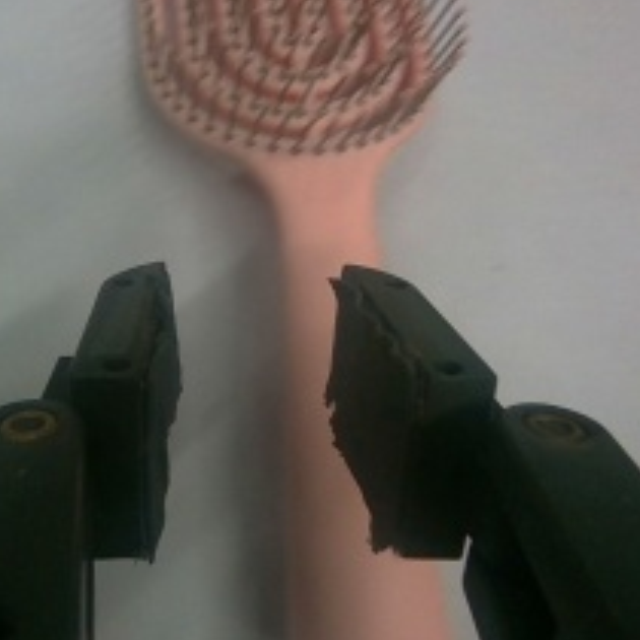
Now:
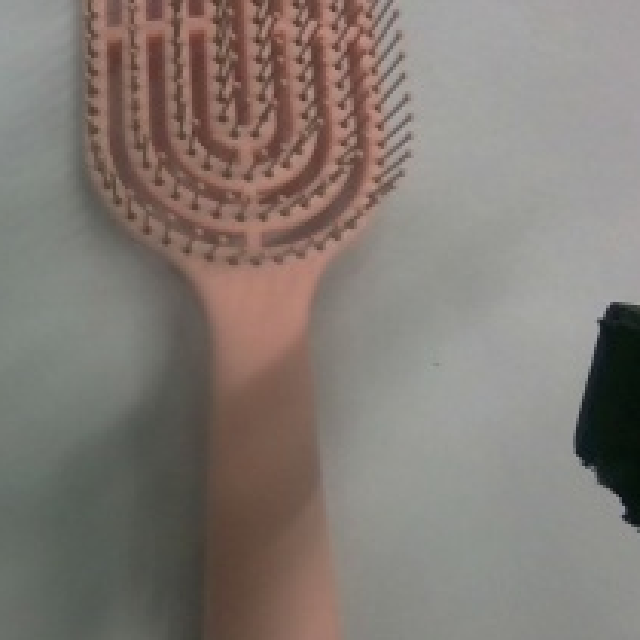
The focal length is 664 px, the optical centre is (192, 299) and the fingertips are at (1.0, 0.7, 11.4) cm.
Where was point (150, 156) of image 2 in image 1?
[208, 67]
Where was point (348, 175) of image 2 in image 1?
[401, 70]
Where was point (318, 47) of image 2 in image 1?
out of view
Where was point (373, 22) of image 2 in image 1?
out of view
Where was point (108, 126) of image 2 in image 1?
[164, 46]
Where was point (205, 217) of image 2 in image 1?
[264, 116]
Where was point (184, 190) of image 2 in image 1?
[243, 94]
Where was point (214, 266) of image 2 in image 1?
[278, 156]
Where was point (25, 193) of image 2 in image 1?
[85, 113]
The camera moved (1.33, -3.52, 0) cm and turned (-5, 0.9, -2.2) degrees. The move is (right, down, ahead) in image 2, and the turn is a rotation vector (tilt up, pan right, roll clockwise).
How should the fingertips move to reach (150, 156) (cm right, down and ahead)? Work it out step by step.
In image 1: (208, 67)
Lens distortion: small
Corrected for the turn = (208, 67) rotated by (5, -0.9, 2.2) degrees = (208, 0)
Disparity in y = 0 - 156 = -156 px
Pixels from centre = 0 - 299 = -299 px
Depth = (focal length · move down - pixels from centre · move ahead) / disparity = (664 · (-3.52) - (-299) · 0) / (-156) = (-2337.28 - 0) / (-156) = -2337.28 / (-156) = 15.0 cm
Right of the camera = (x - centre x) · depth / focal length = (150 - 192) · 15.0 / 664 = -0.9 cm
Down from the camera = (y - centre y) · depth / focal length = (156 - 299) · 15.0 / 664 = -3.2 cm
Offset = (right, down, depth) - fingertips = (-0.9, -3.2, 15.0) - (1.0, 0.7, 11.4) = (-1.9, -3.9, 3.6) cm
Between the fingers? no
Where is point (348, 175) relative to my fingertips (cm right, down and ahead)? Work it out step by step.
In image 1: (401, 70)
Lens distortion: small
Corrected for the turn = (401, 70) rotated by (5, -0.9, 2.2) degrees = (407, 13)
Disparity in y = 13 - 175 = -162 px
Pixels from centre = 13 - 299 = -286 px
Depth = (focal length · move down - pixels from centre · move ahead) / disparity = (664 · (-3.52) - (-286) · 0) / (-162) = (-2337.28 - 0) / (-162) = -2337.28 / (-162) = 14.4 cm
Right of the camera = (x - centre x) · depth / focal length = (348 - 192) · 14.4 / 664 = 3.4 cm
Down from the camera = (y - centre y) · depth / focal length = (175 - 299) · 14.4 / 664 = -2.7 cm
Offset = (right, down, depth) - fingertips = (3.4, -2.7, 14.4) - (1.0, 0.7, 11.4) = (2.4, -3.4, 3.0) cm
Between the fingers? no
